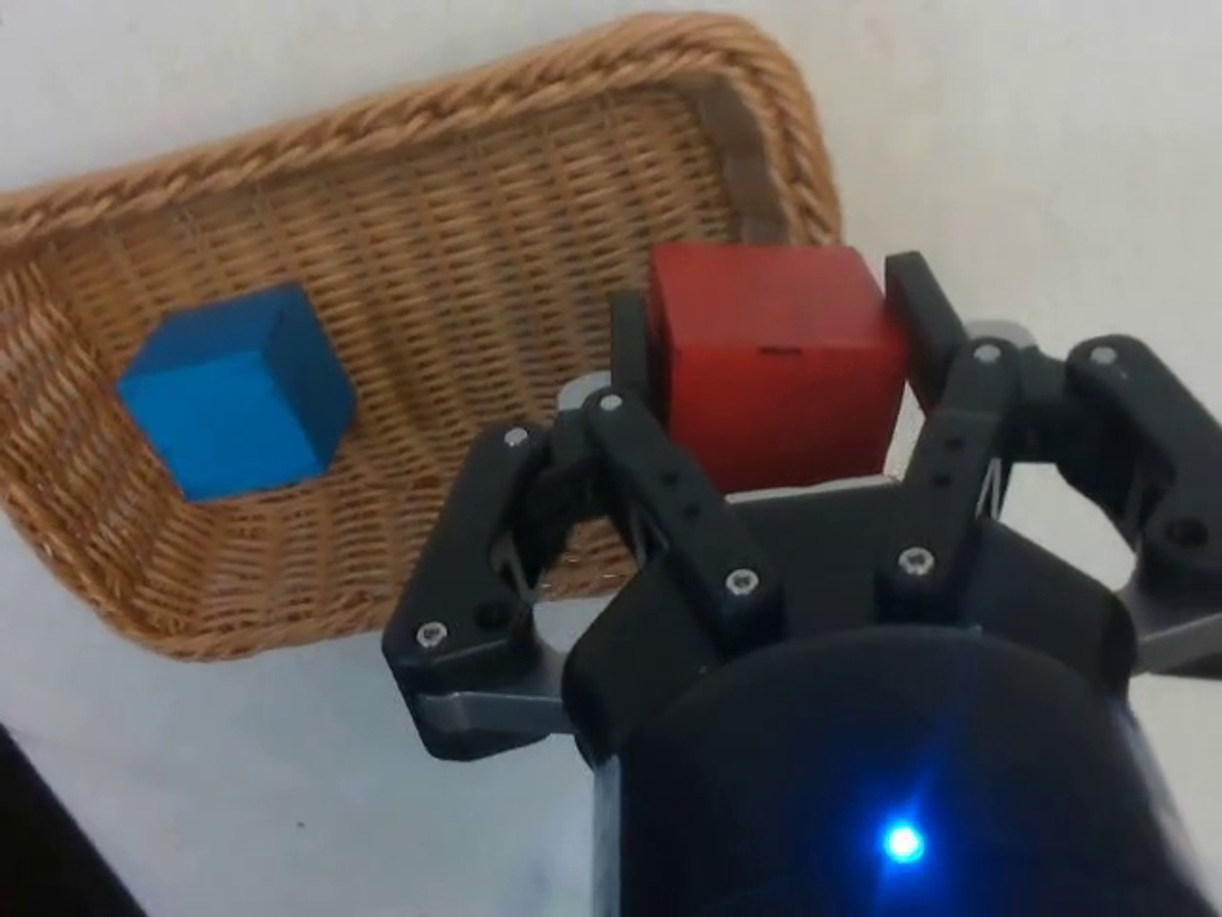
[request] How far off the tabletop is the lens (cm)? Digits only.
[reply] 37.4
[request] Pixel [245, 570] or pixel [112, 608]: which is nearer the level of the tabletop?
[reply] pixel [245, 570]
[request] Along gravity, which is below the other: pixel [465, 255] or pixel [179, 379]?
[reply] pixel [465, 255]
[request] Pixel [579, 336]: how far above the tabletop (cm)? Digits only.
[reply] 1.6
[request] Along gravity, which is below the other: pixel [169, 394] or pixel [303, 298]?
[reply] pixel [303, 298]
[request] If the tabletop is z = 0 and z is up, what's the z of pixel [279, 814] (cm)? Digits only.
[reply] 0.0
